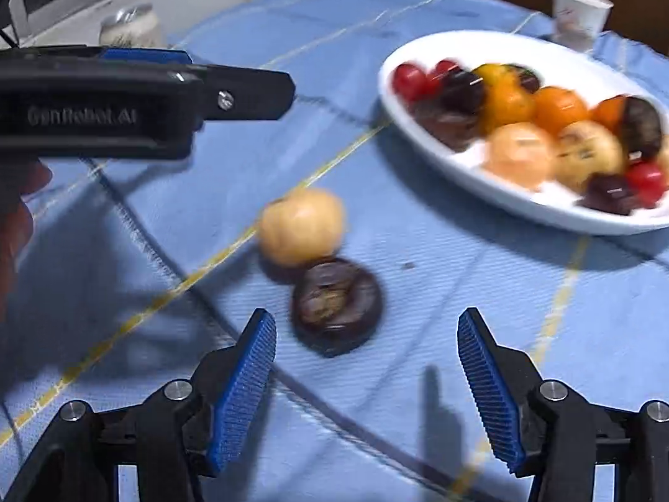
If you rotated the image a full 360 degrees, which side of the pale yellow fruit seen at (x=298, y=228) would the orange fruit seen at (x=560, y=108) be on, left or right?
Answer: right
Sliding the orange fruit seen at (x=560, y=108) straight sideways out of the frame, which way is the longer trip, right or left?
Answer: left
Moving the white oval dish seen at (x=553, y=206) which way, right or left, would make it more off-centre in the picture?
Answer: right
